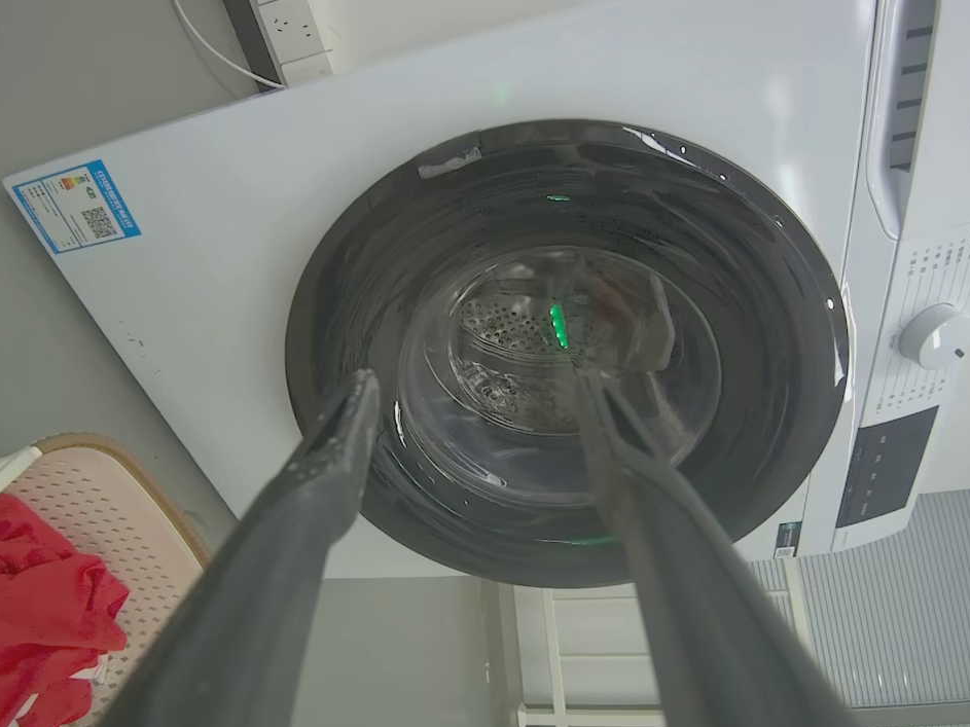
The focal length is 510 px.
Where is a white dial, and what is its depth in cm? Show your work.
Pixel: (939, 332)
Opposite edges: (920, 365), (954, 307)
Apparent span = sqrt((954 - 920)^2 + (365 - 307)^2) = 67 px
Real span ≈ 5.6 cm
Distance = focal length * real span / apparent span = 510 * 5.6 / 67 = 42.6 cm
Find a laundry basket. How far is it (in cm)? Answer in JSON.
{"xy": [75, 476], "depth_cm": 39.8}
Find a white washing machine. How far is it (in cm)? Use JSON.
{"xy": [666, 191], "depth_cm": 35.1}
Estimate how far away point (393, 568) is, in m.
0.665
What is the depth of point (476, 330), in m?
0.493
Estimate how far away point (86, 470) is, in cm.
39.4
